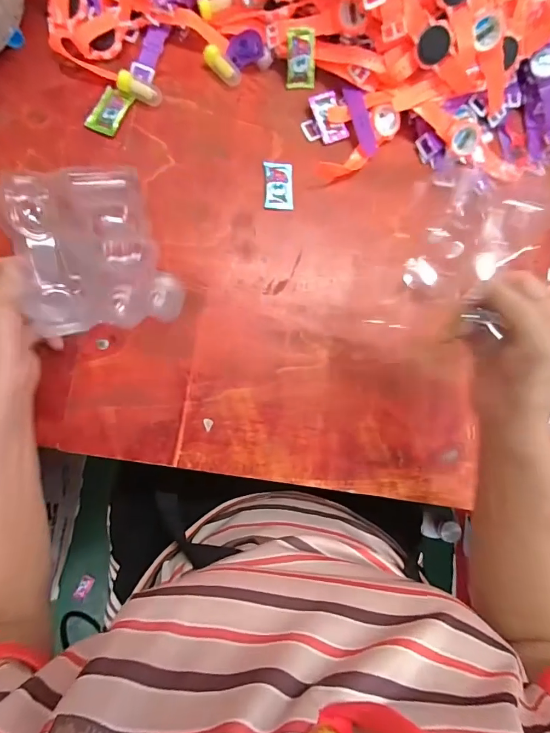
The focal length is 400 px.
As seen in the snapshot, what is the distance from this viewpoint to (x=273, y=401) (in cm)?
41.1

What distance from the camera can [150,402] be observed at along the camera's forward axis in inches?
15.87

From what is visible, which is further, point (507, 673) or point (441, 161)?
point (441, 161)

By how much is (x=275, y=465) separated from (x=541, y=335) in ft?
0.836

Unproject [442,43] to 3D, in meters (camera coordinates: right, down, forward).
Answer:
(0.171, -0.330, 0.410)

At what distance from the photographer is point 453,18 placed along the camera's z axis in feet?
1.299

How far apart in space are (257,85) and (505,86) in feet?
0.917

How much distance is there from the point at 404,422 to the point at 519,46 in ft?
1.340

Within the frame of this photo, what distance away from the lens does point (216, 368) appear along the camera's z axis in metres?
0.415

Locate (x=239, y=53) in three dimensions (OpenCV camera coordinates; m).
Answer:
(-0.039, -0.350, 0.448)

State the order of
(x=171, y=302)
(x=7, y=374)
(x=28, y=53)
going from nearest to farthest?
(x=7, y=374), (x=171, y=302), (x=28, y=53)

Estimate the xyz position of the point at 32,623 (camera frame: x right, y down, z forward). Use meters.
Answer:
(-0.188, 0.199, 0.311)

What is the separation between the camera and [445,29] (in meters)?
0.402

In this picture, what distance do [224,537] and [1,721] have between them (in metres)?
0.229

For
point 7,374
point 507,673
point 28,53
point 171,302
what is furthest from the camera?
point 28,53

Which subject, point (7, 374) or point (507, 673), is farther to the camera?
point (7, 374)

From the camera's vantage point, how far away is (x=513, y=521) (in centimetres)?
31.0

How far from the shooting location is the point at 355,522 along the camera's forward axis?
0.423m

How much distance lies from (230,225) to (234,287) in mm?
70

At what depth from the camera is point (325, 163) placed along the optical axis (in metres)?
0.450

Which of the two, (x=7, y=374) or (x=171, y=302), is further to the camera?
(x=171, y=302)

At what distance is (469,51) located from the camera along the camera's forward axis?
0.410 meters
